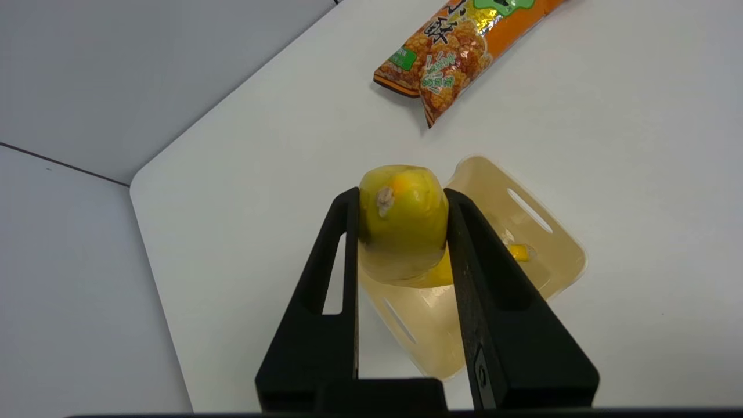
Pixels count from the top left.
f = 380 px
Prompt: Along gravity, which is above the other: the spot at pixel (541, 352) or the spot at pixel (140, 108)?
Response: the spot at pixel (541, 352)

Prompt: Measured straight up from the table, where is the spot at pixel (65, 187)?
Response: 8.8 cm

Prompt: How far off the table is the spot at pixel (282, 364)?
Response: 29.3 cm

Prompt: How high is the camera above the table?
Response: 35.8 cm

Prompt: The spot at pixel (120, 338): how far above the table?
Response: 5.7 cm

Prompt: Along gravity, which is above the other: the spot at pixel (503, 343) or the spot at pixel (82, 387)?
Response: the spot at pixel (503, 343)

